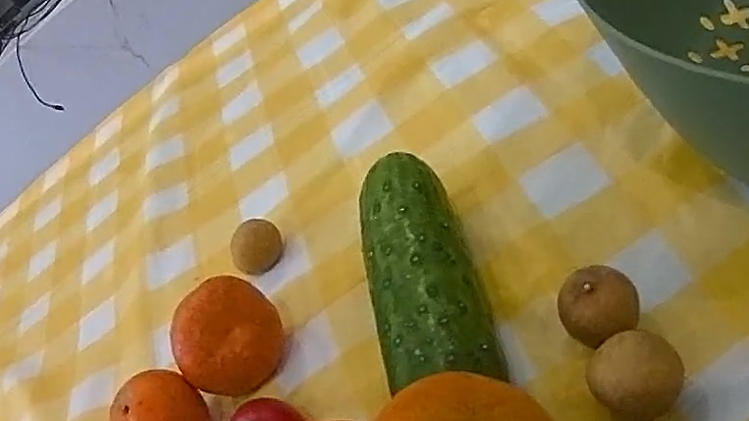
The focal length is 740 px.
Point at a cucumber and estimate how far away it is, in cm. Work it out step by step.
Location: (427, 295)
Opposite edges: (368, 283), (472, 262)
Span in pixels = sqrt((472 - 368)^2 + (283 - 262)^2) = 106 px
Real span ≈ 3.6 cm
Depth = focal length * real span / span in pixels = 740 * 3.6 / 106 = 25.1 cm
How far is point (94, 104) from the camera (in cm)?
155.6
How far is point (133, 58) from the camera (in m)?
1.536
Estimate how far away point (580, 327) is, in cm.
22.4
